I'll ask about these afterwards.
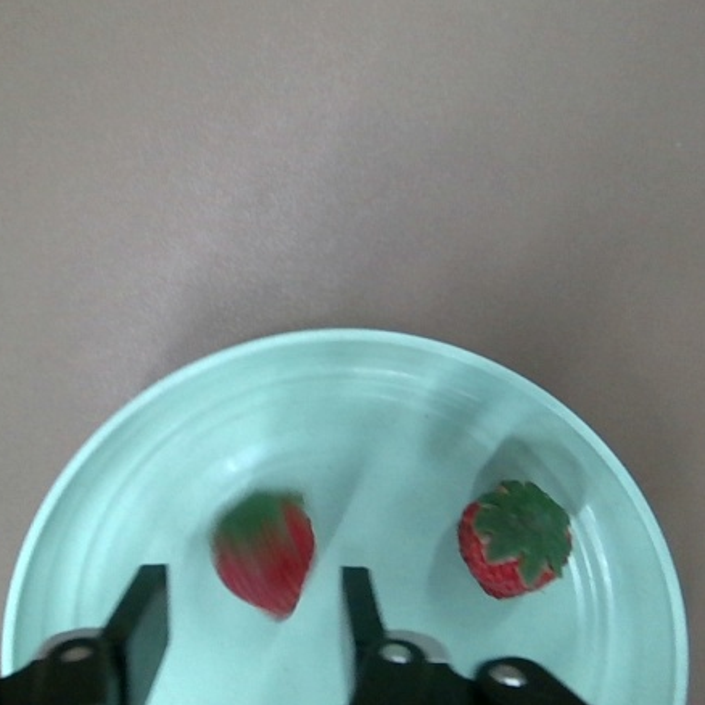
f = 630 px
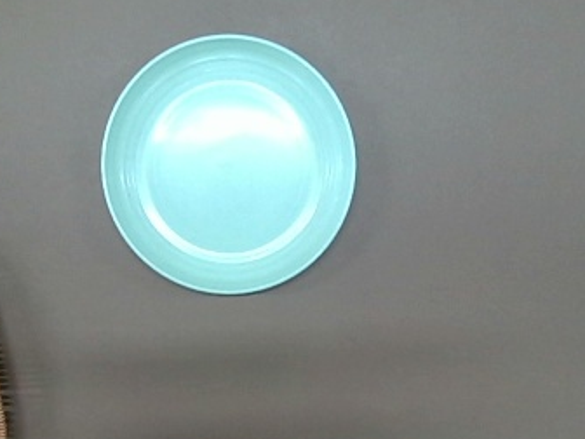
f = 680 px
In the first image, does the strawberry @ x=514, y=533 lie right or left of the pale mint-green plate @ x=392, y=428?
Right
